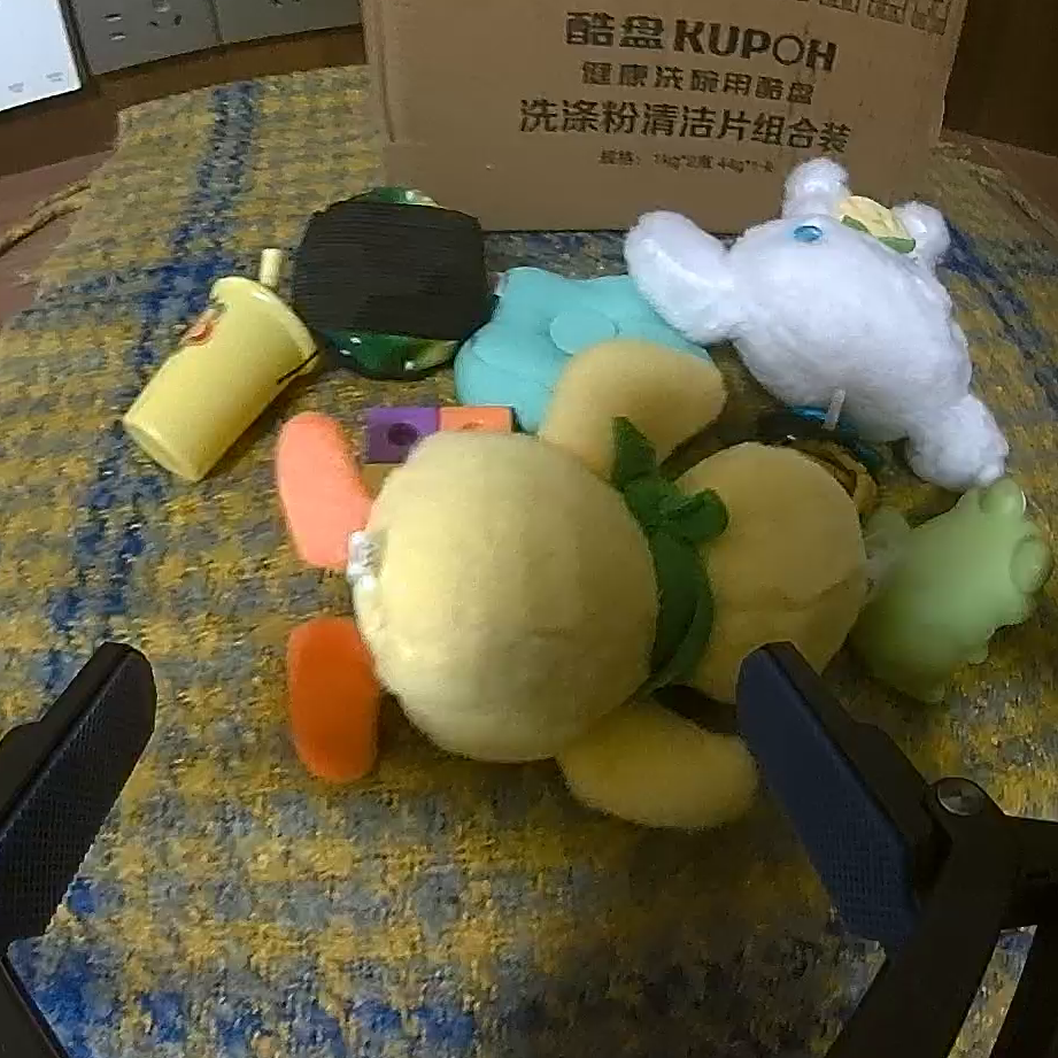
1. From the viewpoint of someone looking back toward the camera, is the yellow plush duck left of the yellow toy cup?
Yes.
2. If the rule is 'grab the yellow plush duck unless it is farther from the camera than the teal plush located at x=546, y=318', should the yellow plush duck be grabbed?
Yes.
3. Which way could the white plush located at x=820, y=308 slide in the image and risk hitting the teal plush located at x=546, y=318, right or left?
Left.
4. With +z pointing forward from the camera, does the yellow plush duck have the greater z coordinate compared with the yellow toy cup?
No.
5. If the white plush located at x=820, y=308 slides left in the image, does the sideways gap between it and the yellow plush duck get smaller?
Yes.
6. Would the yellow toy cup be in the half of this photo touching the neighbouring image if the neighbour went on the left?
Yes.
